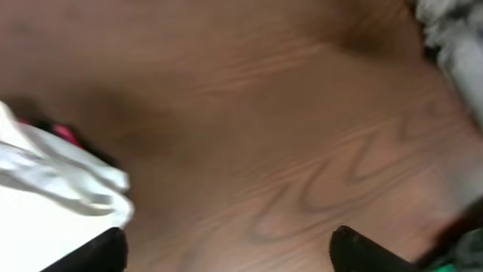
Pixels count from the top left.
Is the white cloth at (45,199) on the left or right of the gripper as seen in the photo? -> Left.
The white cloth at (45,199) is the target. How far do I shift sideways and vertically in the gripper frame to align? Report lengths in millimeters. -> 174 mm to the left and 82 mm down.
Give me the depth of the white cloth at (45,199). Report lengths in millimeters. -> Around 248 mm.
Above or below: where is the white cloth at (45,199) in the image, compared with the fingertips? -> Above.
